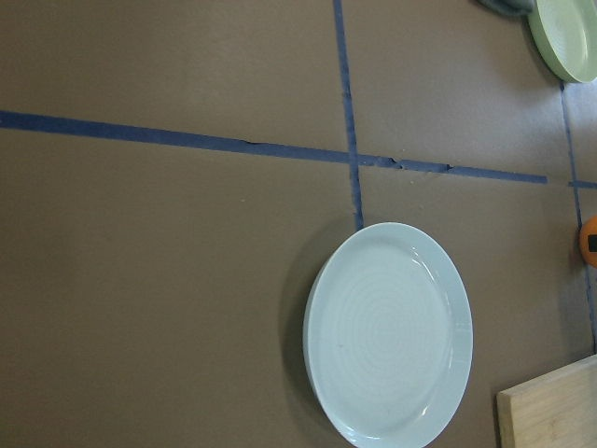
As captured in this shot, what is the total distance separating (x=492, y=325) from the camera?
0.46 metres

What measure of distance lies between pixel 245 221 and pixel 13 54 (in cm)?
17.1

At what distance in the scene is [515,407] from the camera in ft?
1.43

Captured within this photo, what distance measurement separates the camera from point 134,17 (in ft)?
0.94

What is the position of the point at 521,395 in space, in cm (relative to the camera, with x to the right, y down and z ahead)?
(22.9, 17.4, 44.5)

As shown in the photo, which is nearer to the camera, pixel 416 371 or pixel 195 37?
pixel 195 37

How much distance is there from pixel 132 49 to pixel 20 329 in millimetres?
184

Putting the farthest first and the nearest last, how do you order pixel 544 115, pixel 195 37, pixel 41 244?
pixel 544 115
pixel 195 37
pixel 41 244

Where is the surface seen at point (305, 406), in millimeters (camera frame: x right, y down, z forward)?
(5, 134, 324)

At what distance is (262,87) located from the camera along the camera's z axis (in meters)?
0.34

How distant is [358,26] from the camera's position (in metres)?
0.40

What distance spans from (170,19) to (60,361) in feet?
0.76

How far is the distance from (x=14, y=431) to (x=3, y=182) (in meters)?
0.13

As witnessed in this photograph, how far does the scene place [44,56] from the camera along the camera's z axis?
10.01 inches

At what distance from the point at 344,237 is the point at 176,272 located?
14.4 cm

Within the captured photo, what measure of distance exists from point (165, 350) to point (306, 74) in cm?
24.0

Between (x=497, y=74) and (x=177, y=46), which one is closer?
(x=177, y=46)

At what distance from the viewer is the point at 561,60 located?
61.3cm

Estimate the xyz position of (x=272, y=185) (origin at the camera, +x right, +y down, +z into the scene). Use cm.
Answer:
(-2.0, -3.1, 33.0)

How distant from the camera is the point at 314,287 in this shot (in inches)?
12.78

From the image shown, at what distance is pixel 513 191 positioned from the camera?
0.51m

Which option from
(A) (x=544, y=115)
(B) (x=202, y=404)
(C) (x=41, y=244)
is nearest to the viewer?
(C) (x=41, y=244)

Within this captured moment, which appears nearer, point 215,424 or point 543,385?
point 215,424
